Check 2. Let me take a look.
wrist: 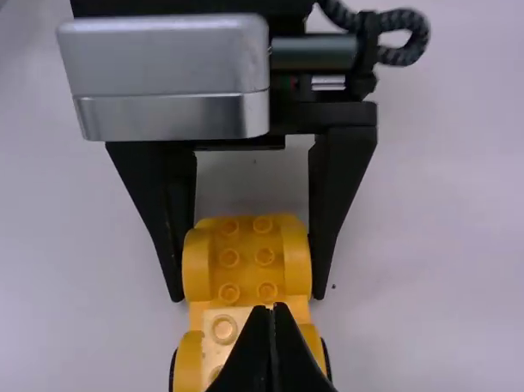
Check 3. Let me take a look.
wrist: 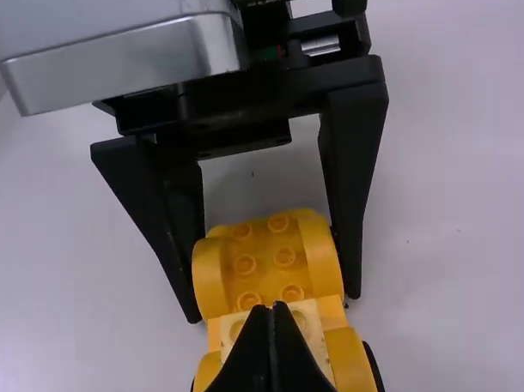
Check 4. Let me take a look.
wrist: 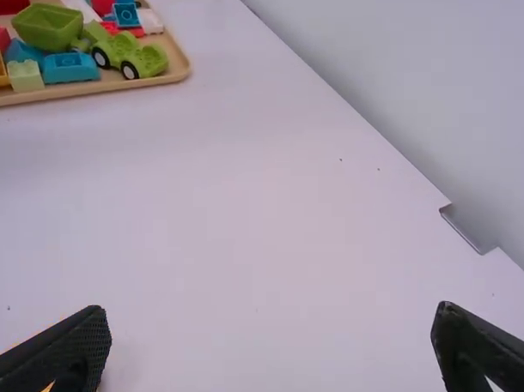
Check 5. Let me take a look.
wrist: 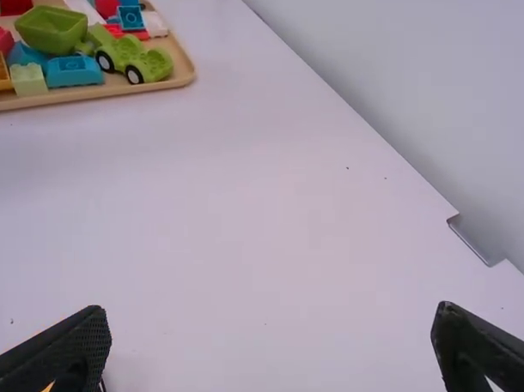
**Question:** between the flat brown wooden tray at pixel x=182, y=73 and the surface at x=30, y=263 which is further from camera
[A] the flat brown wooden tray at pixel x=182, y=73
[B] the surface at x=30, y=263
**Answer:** A

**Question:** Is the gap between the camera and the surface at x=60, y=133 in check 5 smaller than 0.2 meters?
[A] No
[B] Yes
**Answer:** A

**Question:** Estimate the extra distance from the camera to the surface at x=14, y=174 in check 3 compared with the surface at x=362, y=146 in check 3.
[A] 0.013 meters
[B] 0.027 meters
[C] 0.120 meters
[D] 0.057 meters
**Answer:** C

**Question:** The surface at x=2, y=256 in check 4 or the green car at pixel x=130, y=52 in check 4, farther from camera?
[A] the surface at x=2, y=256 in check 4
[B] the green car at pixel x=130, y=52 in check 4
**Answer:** B

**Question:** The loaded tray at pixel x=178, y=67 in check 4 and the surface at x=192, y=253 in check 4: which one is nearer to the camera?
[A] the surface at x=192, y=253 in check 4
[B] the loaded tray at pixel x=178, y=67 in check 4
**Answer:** A

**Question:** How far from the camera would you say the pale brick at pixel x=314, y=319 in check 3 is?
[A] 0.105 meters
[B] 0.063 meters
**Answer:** A

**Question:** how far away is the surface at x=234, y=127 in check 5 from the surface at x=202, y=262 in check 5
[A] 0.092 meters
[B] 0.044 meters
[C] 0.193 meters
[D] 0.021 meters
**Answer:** C

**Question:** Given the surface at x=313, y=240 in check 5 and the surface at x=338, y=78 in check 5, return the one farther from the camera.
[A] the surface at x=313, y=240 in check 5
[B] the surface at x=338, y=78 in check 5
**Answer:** B

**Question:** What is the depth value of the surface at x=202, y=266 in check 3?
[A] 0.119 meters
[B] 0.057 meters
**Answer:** A

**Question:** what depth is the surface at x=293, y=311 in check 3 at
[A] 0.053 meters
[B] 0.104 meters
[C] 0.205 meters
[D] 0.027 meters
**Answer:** B

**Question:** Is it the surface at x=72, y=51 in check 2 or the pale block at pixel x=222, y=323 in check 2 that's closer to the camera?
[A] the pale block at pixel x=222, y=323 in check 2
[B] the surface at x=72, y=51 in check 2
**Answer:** B

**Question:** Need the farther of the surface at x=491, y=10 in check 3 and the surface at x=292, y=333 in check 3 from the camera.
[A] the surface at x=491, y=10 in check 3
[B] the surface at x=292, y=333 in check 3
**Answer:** A

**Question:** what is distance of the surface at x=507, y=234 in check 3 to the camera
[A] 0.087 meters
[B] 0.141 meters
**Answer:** B

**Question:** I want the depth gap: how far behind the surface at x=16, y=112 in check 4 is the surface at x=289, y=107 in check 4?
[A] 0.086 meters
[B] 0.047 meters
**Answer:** A

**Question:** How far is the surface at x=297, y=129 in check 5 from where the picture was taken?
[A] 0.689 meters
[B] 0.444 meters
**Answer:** B

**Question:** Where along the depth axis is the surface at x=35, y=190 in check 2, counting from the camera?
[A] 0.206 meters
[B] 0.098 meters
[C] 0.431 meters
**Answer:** A

